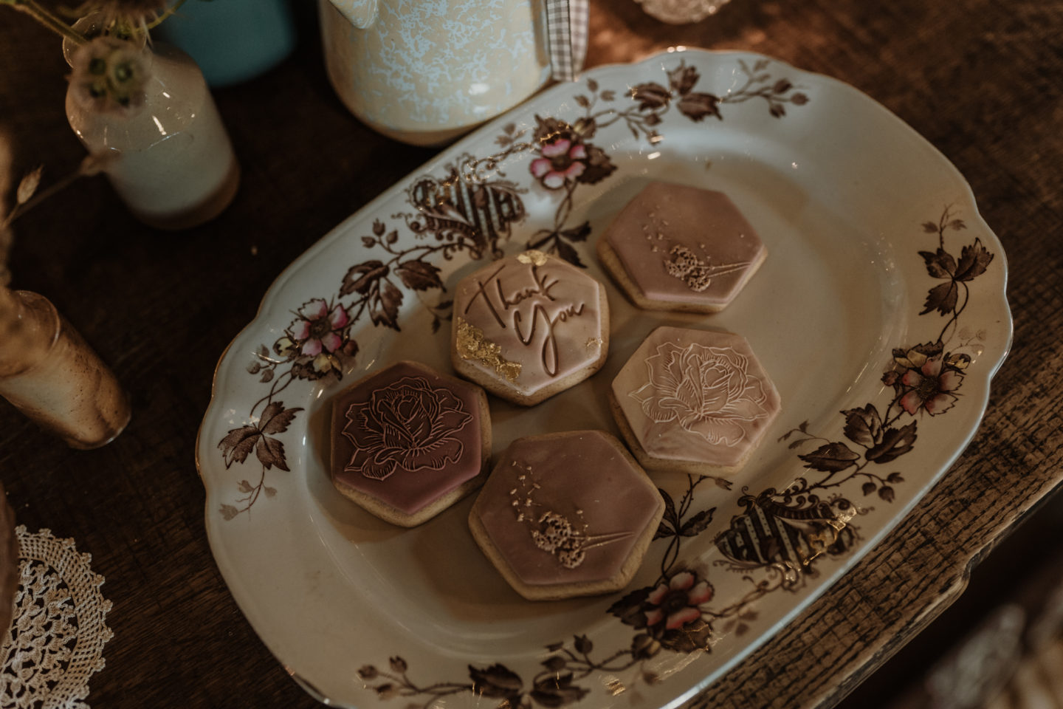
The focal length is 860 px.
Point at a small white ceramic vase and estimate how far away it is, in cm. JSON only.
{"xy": [164, 145], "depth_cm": 31.2}
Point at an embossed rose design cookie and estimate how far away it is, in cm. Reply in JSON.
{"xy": [693, 402], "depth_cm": 31.5}
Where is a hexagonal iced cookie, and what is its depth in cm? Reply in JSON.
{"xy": [567, 515], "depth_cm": 29.7}
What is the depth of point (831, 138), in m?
0.36
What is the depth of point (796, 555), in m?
0.29
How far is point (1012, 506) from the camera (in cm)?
31.8
